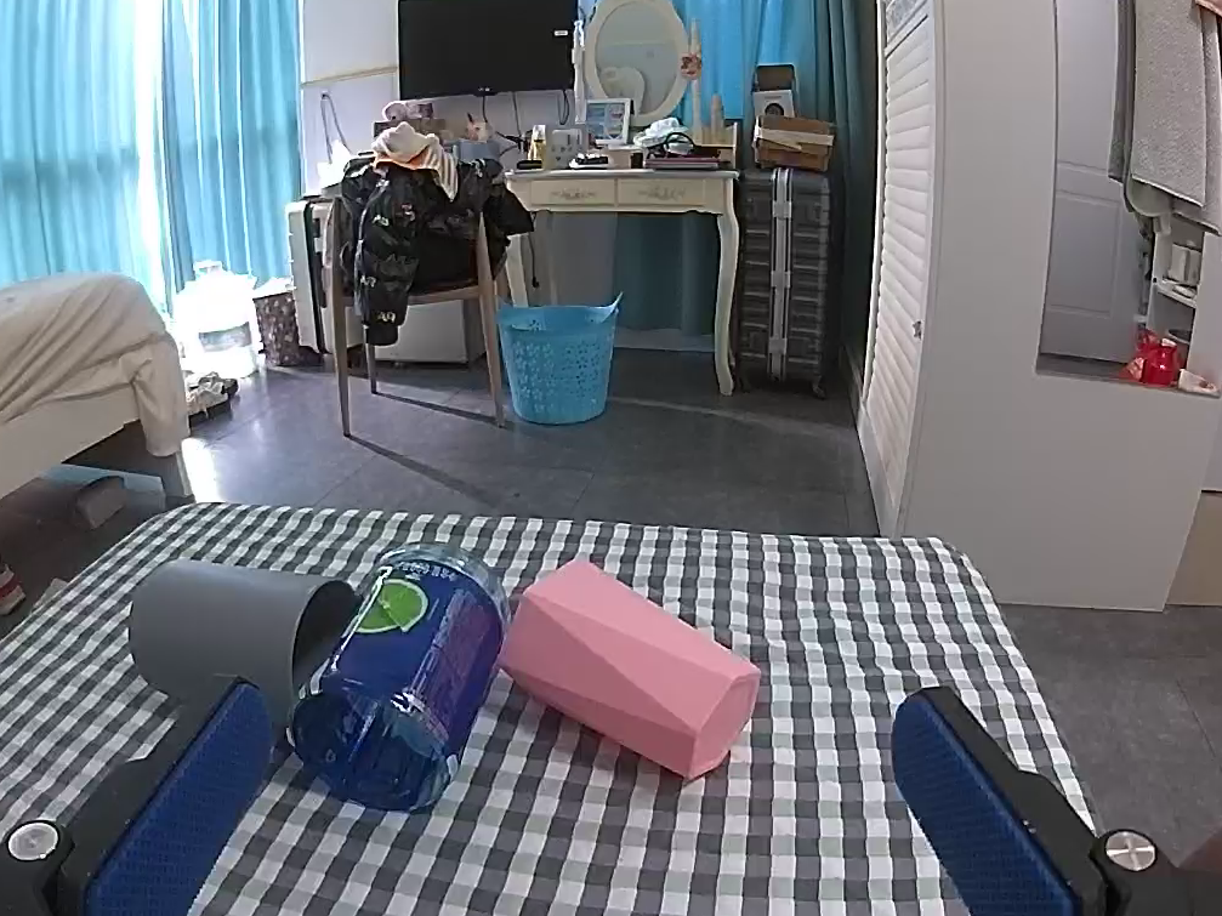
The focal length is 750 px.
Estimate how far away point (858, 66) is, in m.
2.144
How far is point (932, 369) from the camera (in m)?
1.094
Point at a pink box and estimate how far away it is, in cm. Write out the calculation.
Pixel: (601, 653)
Endpoints: (591, 727), (664, 611)
Apparent size = √((664 - 591)² + (727 - 611)²) = 137 px
Real size ≈ 5.7 cm
Depth = focal length × real size / apparent size = 750 × 5.7 / 137 = 31.2 cm
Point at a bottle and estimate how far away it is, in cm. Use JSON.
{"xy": [386, 718], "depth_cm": 25.1}
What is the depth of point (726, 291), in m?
2.252
